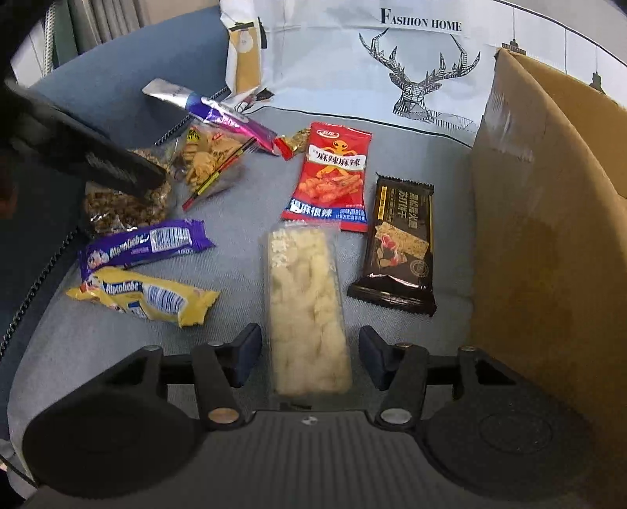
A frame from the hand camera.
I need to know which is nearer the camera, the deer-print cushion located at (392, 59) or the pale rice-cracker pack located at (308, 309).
pale rice-cracker pack

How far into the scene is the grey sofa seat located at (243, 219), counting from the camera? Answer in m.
0.237

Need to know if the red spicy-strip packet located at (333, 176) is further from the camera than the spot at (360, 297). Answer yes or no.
yes

